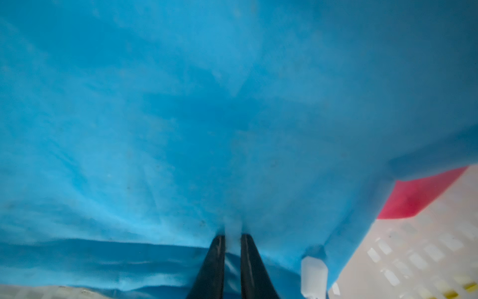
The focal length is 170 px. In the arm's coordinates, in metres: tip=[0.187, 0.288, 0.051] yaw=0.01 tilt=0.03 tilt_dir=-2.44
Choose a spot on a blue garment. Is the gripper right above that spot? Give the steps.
Blue garment: at (140, 111)
Going straight down, the gripper lands at: (234, 245)
Error right in the picture ~ -0.037 m
Error up in the picture ~ 0.070 m
Picture right, in the arm's axes = (cos(yaw), sin(yaw)) = (cos(0.01), sin(0.01)) = (1.000, 0.010)
Picture up, in the arm's axes = (-sin(yaw), cos(yaw)) = (-0.010, 1.000)
Move = error right * picture right + error up * picture up = -0.037 * (1.000, 0.010) + 0.070 * (-0.010, 1.000) = (-0.038, 0.070) m
Goal = tip + move = (0.187, 0.288) + (-0.038, 0.070) = (0.149, 0.358) m
Distance to move = sqrt((-0.038)**2 + 0.070**2) = 0.080 m
Lined up (within 0.02 m)? 0.080 >= 0.02, so no
